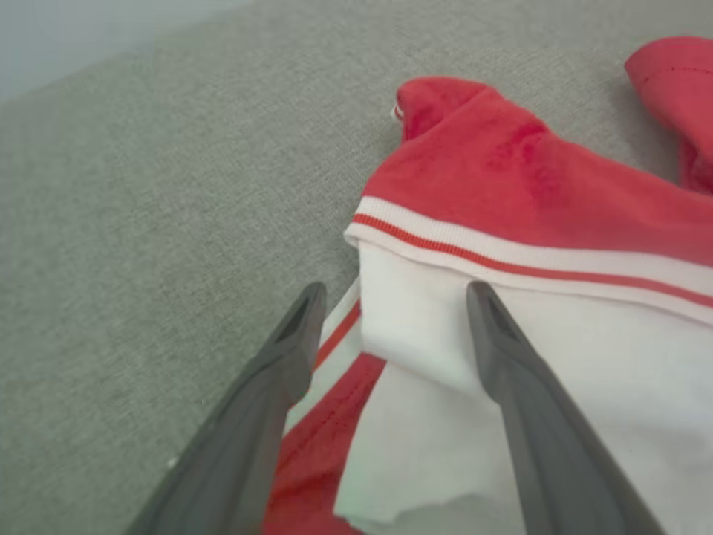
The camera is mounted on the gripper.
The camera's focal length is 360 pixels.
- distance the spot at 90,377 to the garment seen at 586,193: 16.6 centimeters
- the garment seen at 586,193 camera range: 10.9 centimeters
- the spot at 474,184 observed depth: 12.1 centimeters
